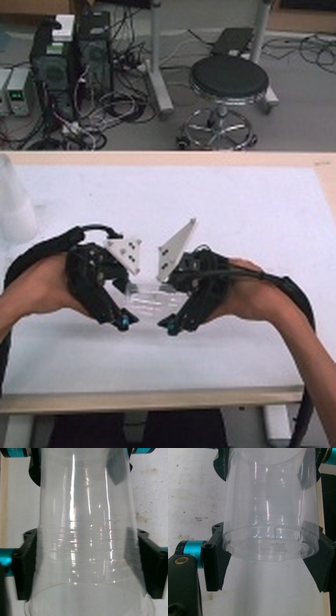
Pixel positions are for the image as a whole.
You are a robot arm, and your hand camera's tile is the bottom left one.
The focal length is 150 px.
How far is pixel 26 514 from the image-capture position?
199 mm

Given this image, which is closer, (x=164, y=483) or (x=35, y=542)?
(x=35, y=542)

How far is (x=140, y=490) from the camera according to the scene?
0.22m

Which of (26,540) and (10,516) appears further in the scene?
(10,516)

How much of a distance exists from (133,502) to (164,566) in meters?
0.15

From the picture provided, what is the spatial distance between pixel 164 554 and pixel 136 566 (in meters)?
0.02

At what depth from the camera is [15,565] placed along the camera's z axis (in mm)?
71

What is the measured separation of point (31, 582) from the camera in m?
0.09

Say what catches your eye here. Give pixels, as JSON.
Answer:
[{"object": "cup", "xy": [80, 458]}]

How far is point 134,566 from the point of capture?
0.10 m

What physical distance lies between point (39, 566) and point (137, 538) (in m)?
0.07

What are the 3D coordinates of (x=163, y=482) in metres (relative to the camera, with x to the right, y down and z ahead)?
(0.111, -0.070, 0.225)

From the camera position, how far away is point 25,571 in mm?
74

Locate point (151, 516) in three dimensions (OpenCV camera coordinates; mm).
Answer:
(89, -21, 213)

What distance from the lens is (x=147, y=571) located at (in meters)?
0.09

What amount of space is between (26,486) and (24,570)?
0.17 m

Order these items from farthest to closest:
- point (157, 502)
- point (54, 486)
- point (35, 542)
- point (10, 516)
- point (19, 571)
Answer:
point (157, 502) > point (10, 516) > point (54, 486) > point (35, 542) > point (19, 571)

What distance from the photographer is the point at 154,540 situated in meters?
0.21
